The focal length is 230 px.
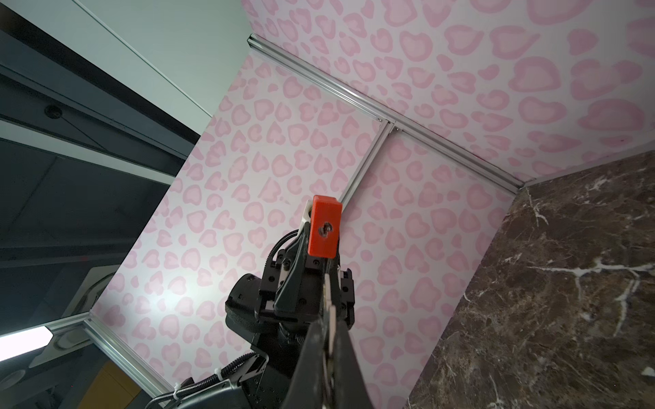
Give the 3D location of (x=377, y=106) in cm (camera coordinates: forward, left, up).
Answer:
(70.8, -15.8, 28.6)

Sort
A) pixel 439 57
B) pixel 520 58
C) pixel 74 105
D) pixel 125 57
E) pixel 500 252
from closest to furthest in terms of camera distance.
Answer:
pixel 520 58 < pixel 439 57 < pixel 500 252 < pixel 125 57 < pixel 74 105

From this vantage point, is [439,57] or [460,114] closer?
[439,57]

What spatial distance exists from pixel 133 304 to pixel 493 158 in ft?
3.863

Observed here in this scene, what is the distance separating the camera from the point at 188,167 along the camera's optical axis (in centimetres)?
79.8

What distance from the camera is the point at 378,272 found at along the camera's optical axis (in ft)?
2.256

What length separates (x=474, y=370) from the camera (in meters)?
0.426

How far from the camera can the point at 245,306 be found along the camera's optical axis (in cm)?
30.1

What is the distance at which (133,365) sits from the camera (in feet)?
2.262

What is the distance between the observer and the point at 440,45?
443 millimetres

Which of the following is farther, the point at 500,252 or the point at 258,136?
the point at 258,136

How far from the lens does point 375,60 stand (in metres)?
0.576

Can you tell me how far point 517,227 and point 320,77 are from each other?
67.1cm

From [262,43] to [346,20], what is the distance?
0.382m

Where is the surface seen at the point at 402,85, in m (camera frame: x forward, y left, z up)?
(0.593, -0.199, 0.290)

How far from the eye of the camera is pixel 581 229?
1.236 ft

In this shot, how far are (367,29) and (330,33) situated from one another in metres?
0.120

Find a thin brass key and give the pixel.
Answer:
[329, 294]
